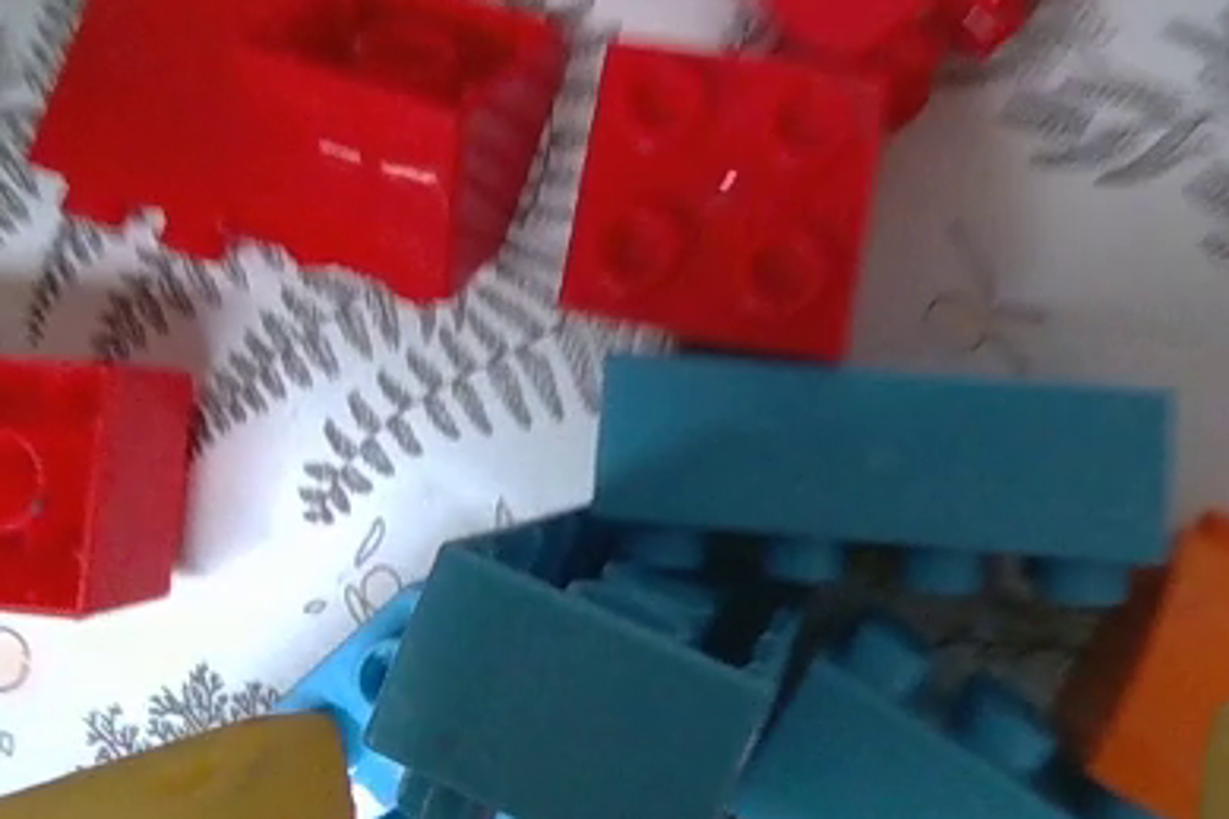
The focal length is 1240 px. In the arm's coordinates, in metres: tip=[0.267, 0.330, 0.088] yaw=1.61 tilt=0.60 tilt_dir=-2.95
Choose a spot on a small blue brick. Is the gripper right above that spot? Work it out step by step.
Small blue brick: pixel (573, 709)
Spot straight below the gripper: (808, 695)
Offset right in the image ≈ -0.018 m
Offset up in the image ≈ 0.003 m
Image right, in the arm's axes = (cos(yaw), sin(yaw)) = (cos(1.61), sin(1.61)) = (-0.039, 0.999)
Image up, in the arm's axes = (-sin(yaw), cos(yaw)) = (-0.999, -0.039)
Move = offset right × image right + offset up × image up = -0.018 × (-0.039, 0.999) + 0.003 × (-0.999, -0.039) = (-0.002, -0.018) m
New position = tip + move = (0.267, 0.330) + (-0.002, -0.018) = (0.265, 0.312) m
Length of the move = √((-0.002)² + (-0.018)²) = 0.018 m
Lined up (within 0.02 m)? 0.018 < 0.02, so yes
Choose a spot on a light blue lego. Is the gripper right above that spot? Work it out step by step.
Light blue lego: pixel (946, 469)
Spot straight below the gripper: (808, 695)
Offset right in the image ≈ 0.015 m
Offset up in the image ≈ 0.022 m
Image right, in the arm's axes = (cos(yaw), sin(yaw)) = (cos(1.61), sin(1.61)) = (-0.039, 0.999)
Image up, in the arm's axes = (-sin(yaw), cos(yaw)) = (-0.999, -0.039)
Move = offset right × image right + offset up × image up = 0.015 × (-0.039, 0.999) + 0.022 × (-0.999, -0.039) = (-0.023, 0.014) m
New position = tip + move = (0.267, 0.330) + (-0.023, 0.014) = (0.244, 0.344) m
Length of the move = √((-0.023)² + 0.014²) = 0.027 m
Lined up (within 0.02 m)? 0.027 ≥ 0.02, so no
